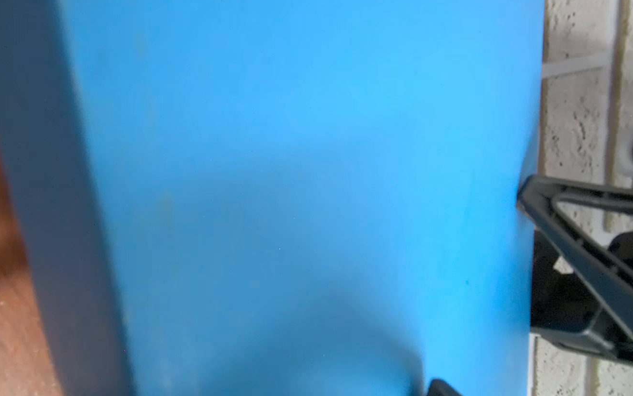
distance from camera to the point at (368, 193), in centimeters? Roughly 6.6 centimeters.
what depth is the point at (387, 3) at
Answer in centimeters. Roughly 6.4 centimeters.
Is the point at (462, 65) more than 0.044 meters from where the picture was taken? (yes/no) Yes.
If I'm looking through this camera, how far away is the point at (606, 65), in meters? Roughly 0.305 meters.
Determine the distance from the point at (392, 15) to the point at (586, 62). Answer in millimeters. Roughly 330 millimeters.
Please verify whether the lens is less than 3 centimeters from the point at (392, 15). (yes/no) No.
